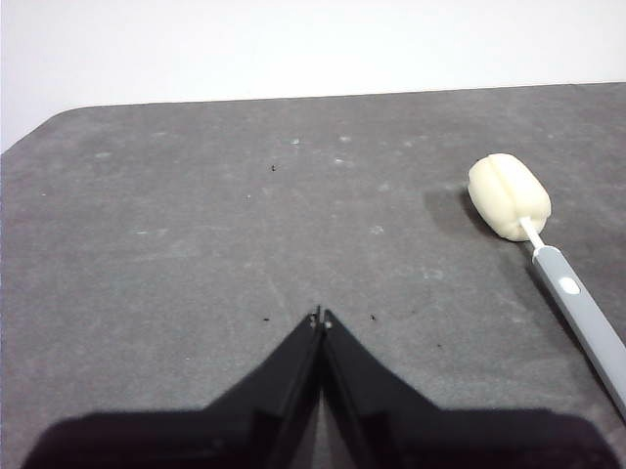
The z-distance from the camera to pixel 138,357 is 27.4 cm.
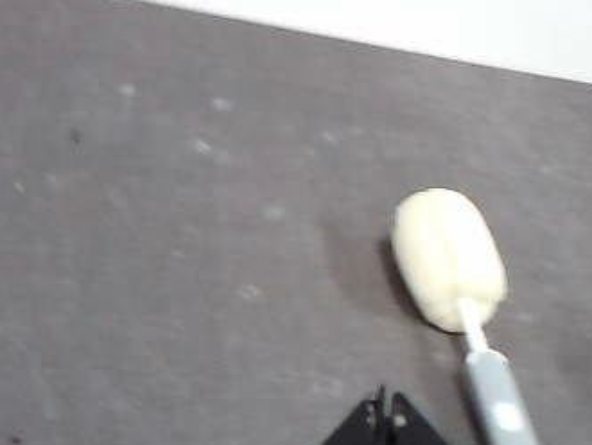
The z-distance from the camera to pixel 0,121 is 50.5 cm.
